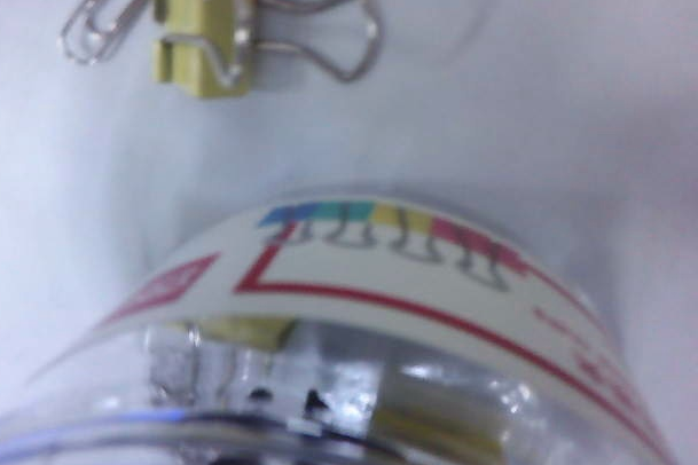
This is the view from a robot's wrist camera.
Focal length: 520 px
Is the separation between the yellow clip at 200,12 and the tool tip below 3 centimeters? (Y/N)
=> N
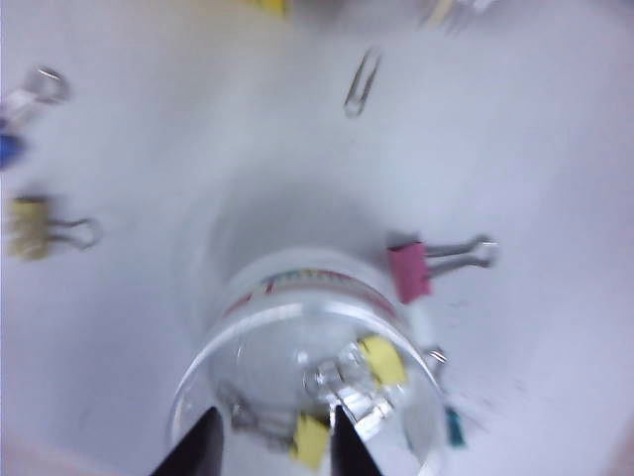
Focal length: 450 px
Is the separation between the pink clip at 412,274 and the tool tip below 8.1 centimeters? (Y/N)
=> N
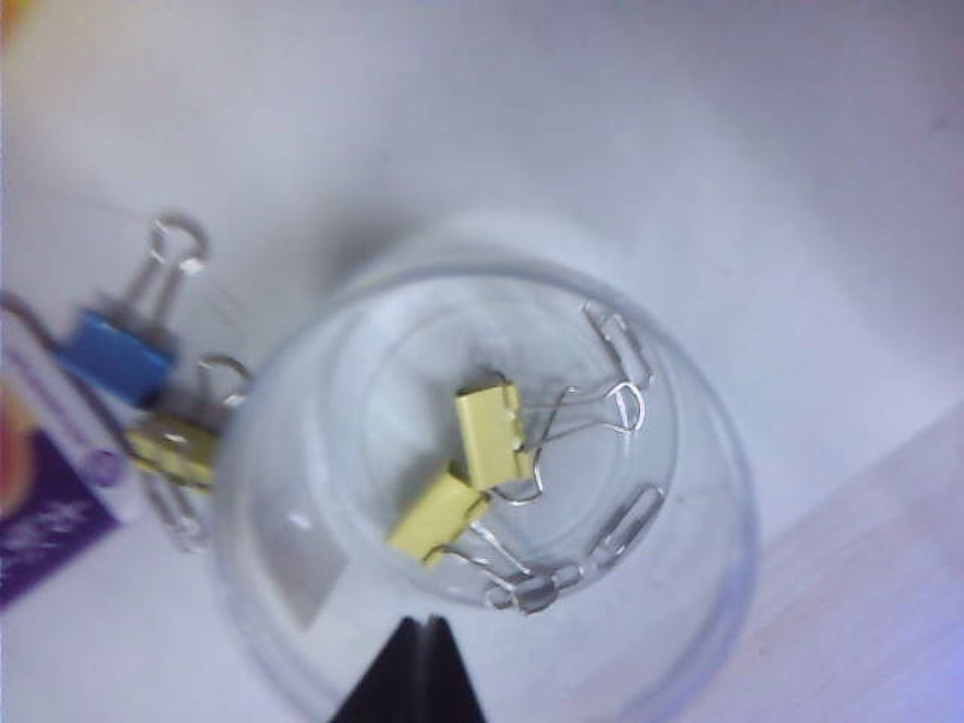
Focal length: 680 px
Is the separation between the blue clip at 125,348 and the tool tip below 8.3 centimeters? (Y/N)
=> N
